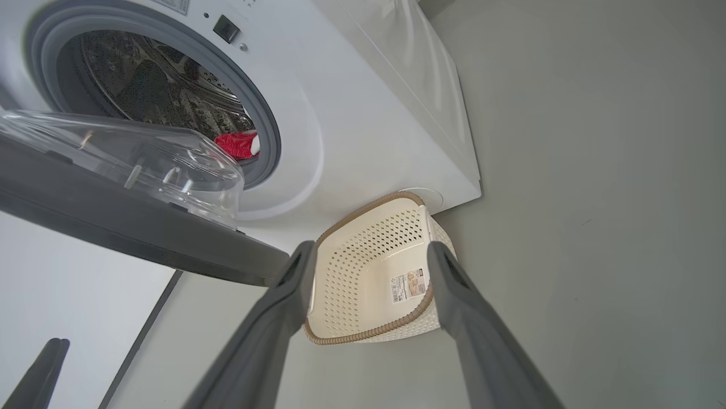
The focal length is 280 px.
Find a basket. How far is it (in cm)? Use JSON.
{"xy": [371, 305], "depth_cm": 64.0}
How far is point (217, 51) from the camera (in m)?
0.327
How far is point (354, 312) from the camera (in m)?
0.640
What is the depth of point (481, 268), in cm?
50.0
